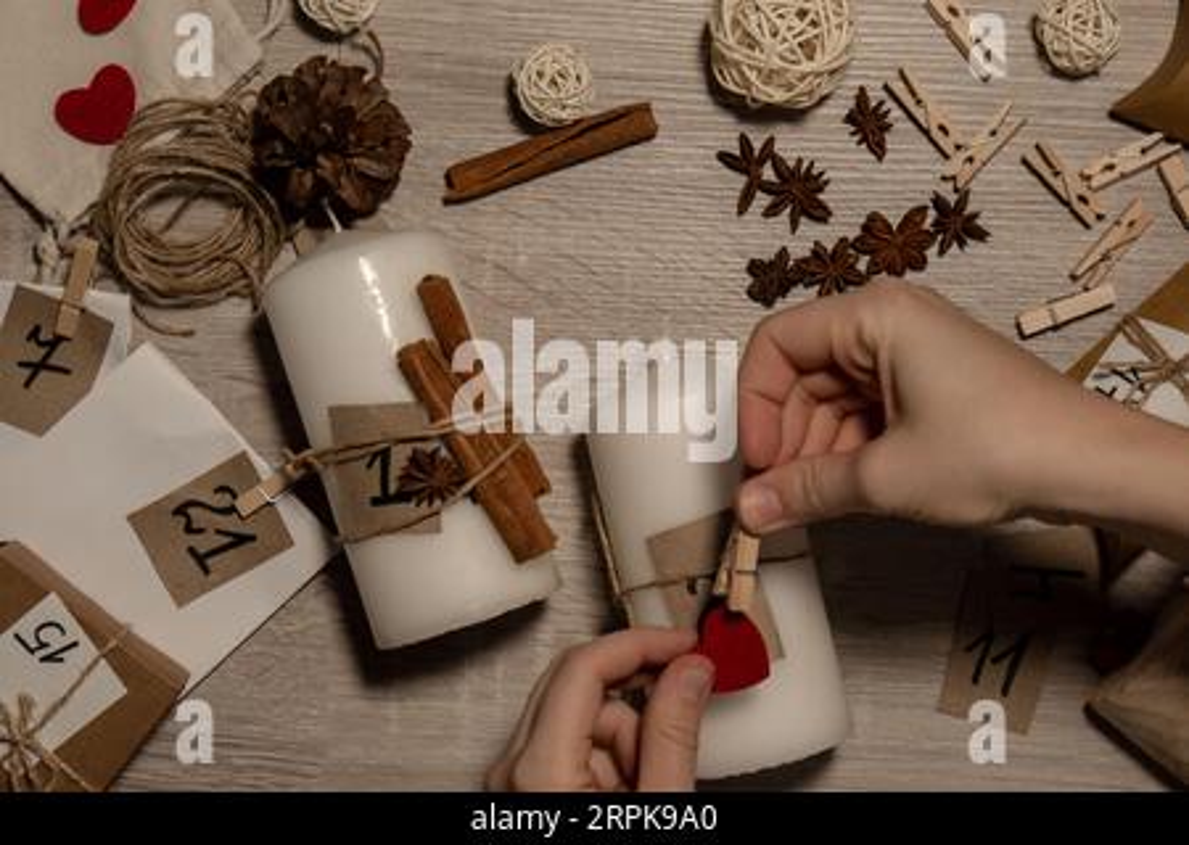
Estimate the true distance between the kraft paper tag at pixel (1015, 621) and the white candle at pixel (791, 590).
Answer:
approx. 10.4 cm
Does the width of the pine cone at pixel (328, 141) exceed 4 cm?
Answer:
yes
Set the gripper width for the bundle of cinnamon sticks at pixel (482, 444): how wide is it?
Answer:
approx. 2.5 cm
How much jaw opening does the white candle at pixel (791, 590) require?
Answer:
approx. 6.4 cm
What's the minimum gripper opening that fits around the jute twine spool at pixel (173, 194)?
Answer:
approx. 7.6 cm
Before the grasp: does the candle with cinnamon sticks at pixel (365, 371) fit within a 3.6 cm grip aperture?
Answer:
no
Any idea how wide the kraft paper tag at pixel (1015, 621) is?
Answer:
approx. 3.8 cm
